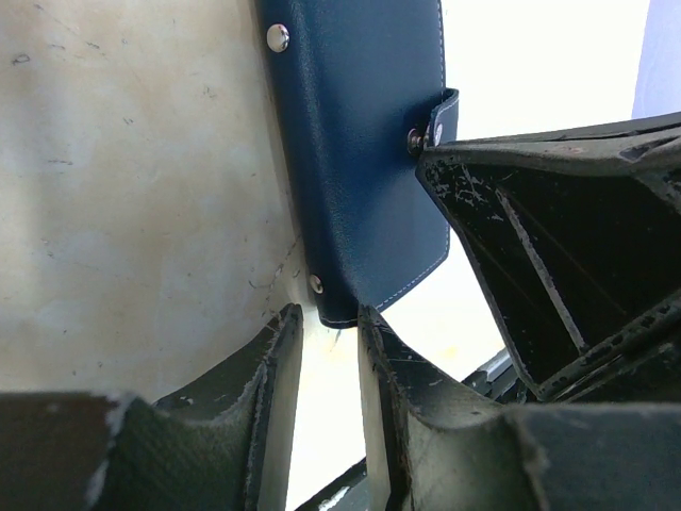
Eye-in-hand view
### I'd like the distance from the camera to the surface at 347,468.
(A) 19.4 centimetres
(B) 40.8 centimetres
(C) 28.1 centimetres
A

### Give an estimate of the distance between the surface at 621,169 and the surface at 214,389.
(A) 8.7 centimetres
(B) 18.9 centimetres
A

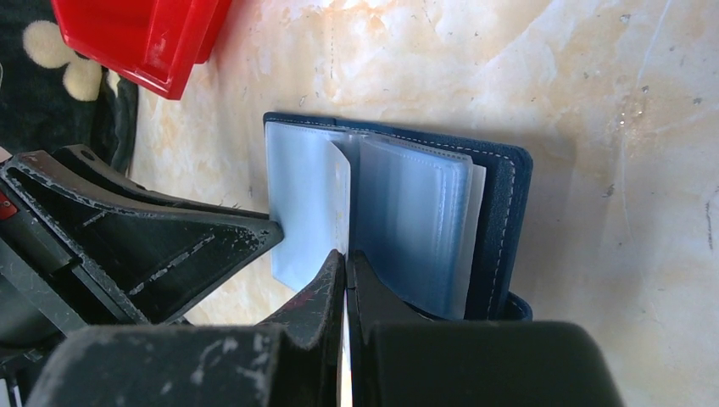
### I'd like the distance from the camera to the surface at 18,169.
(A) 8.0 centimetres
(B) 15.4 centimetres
B

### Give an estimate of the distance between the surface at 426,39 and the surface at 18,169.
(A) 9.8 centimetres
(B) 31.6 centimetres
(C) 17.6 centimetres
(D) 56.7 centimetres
C

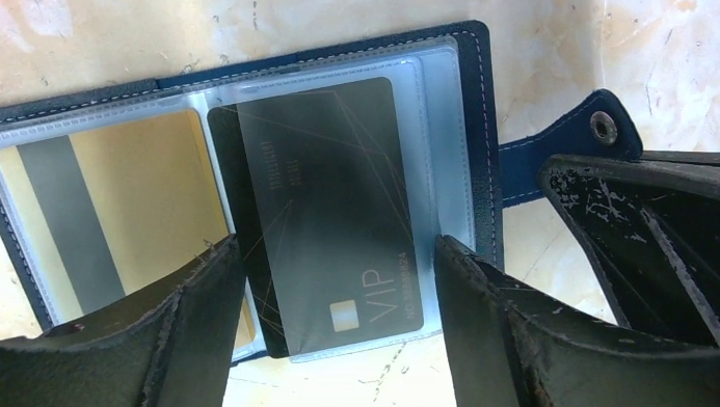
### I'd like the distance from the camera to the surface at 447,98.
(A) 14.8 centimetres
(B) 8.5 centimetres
A

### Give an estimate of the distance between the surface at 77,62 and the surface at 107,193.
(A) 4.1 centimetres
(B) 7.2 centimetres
A

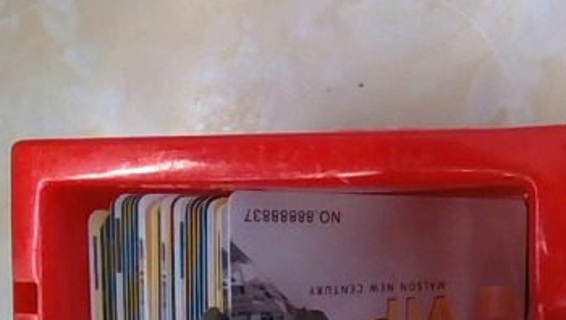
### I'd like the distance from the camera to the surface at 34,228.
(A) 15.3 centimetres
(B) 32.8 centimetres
A

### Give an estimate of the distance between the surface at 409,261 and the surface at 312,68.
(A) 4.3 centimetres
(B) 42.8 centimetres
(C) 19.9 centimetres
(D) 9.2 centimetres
D

